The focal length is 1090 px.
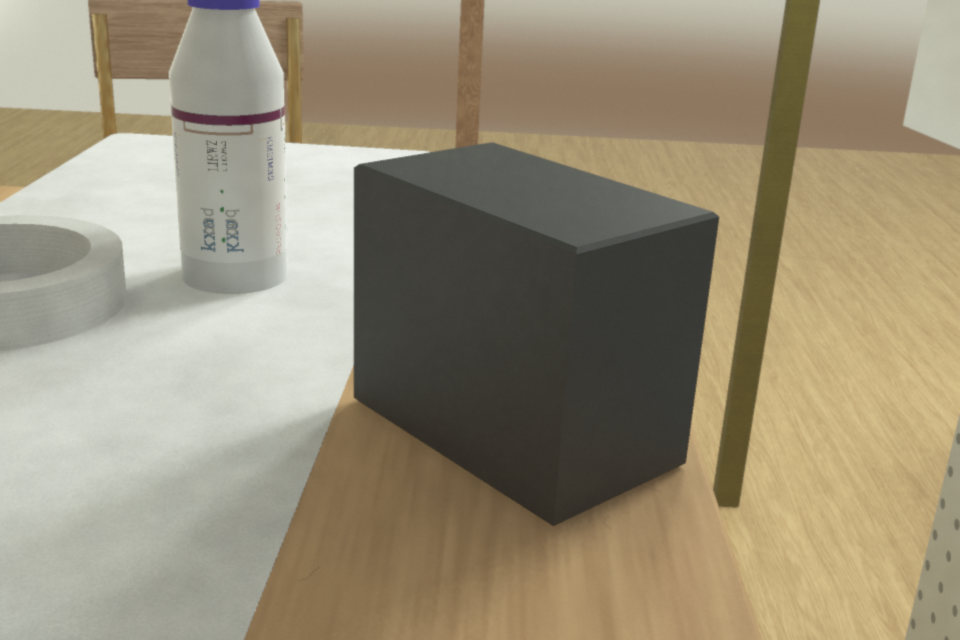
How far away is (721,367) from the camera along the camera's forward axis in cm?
271.9

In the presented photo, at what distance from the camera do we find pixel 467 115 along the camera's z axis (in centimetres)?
376.6

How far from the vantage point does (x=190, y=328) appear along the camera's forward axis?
45.6 centimetres

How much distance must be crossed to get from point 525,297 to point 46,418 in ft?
0.591

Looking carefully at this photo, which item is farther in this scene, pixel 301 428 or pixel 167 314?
pixel 167 314

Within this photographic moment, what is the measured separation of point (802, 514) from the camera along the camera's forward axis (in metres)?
2.108

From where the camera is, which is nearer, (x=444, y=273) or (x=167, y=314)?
(x=444, y=273)

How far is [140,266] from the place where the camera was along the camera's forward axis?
52.1 cm

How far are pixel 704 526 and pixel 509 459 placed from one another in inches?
2.50

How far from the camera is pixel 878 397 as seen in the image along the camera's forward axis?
102.42 inches

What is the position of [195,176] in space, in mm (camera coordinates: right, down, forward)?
(-124, -62, 475)

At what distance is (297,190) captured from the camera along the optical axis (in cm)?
65.0

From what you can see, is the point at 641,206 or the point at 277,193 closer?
the point at 641,206

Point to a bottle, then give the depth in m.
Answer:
(229, 151), 0.468 m

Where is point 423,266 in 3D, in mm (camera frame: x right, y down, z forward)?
(-18, -17, 352)

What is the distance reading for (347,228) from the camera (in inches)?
23.15

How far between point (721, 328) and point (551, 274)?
2.721m

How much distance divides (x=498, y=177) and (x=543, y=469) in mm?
98
